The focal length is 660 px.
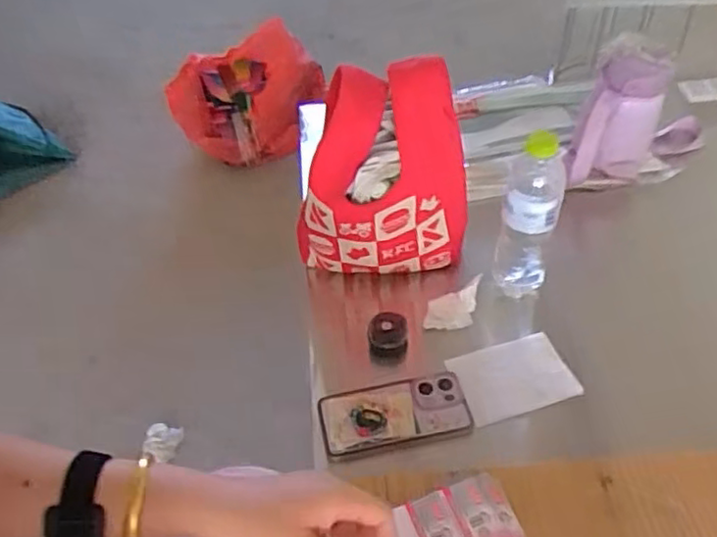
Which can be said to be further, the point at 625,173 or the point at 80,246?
the point at 80,246

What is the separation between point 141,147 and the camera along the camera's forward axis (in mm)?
1997

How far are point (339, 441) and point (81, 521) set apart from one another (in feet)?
1.083

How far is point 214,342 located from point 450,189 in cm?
77.8

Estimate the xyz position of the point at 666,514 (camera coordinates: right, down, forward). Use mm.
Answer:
(270, 217, 584)

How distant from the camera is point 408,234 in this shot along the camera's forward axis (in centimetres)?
81.8

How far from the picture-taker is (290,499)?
43.3 centimetres

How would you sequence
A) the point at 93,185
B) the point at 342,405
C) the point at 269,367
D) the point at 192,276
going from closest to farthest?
the point at 342,405 < the point at 269,367 < the point at 192,276 < the point at 93,185

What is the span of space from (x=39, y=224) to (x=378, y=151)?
1405mm

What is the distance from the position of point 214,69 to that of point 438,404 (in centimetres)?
155.8

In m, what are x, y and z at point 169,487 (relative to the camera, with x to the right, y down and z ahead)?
(-0.123, 0.142, 0.426)

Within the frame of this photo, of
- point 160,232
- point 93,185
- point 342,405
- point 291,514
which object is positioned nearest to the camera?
point 291,514

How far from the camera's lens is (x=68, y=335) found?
4.806ft

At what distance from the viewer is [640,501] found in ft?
1.943

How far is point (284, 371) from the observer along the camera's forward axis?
140.4 cm

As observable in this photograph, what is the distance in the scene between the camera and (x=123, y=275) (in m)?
1.615

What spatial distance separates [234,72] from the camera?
1.978 m

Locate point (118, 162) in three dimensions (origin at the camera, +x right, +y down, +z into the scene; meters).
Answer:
(-0.734, -0.325, 2.002)

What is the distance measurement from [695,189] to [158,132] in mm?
1479

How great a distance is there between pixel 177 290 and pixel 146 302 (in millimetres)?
74

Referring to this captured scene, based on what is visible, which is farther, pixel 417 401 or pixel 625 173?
pixel 625 173

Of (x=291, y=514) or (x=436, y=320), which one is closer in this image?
(x=291, y=514)

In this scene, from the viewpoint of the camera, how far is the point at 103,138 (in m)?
2.030
